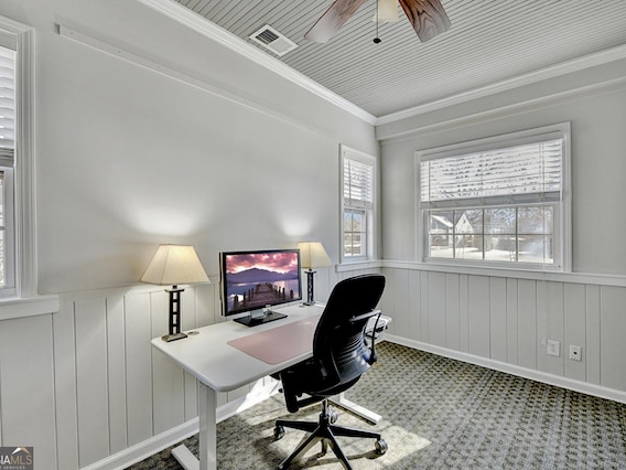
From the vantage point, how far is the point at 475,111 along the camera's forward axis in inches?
121

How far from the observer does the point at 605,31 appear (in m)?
2.18

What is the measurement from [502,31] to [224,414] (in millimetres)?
3338

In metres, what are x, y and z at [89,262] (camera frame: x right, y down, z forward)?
(-1.21, 0.15, 1.71)

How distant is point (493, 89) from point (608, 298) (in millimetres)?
2051

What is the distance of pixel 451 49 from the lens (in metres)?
2.41

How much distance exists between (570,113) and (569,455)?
257 cm

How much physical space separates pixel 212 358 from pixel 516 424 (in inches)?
82.7

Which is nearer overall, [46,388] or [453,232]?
[46,388]

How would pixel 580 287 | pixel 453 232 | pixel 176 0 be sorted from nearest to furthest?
pixel 176 0 → pixel 580 287 → pixel 453 232

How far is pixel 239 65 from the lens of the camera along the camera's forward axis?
241 centimetres

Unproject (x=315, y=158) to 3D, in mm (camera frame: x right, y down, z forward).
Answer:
(27, -749, 3064)

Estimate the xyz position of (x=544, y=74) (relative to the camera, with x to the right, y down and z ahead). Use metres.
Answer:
(2.00, -1.38, 2.68)

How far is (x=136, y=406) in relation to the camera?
6.08 ft

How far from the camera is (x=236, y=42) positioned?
2.32 meters

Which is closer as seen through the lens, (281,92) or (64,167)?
(64,167)

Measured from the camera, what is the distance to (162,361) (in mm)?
1962

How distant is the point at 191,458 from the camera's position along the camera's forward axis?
180 cm

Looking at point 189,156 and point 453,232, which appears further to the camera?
point 453,232

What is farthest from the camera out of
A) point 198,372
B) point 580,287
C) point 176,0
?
point 580,287

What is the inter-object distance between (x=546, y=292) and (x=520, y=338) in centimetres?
48

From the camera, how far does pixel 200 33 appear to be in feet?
7.07

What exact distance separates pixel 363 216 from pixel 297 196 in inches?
46.7
